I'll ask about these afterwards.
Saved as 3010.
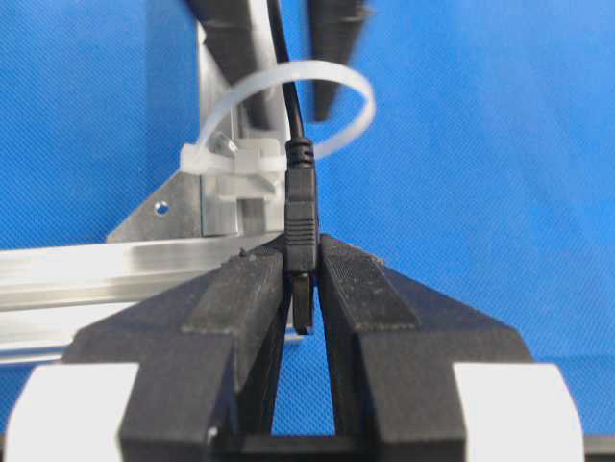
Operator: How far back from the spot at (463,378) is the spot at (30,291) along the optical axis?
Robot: 11.0 centimeters.
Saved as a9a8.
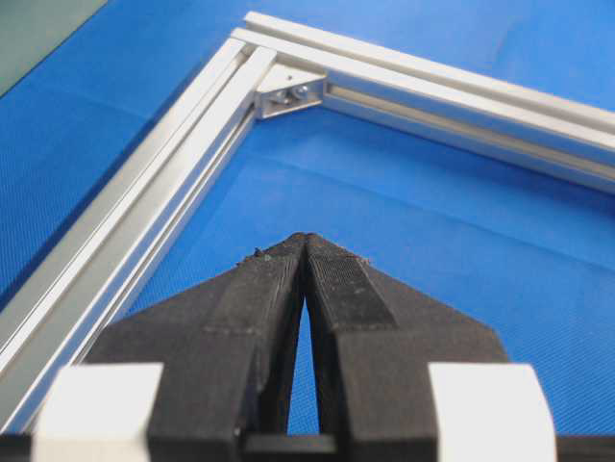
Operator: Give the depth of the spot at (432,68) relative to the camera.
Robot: 32.4 centimeters.
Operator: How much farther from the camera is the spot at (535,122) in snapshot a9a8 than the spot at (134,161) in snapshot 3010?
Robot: 7.3 centimeters.
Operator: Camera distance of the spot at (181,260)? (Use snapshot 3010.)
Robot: 18.5 centimeters.
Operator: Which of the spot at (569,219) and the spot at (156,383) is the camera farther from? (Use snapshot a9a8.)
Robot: The spot at (569,219).
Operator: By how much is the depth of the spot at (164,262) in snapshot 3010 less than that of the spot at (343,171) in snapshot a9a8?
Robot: 13.1 centimeters.
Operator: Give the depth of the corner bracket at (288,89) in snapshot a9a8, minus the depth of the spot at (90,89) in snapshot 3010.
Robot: 9.4 centimeters.
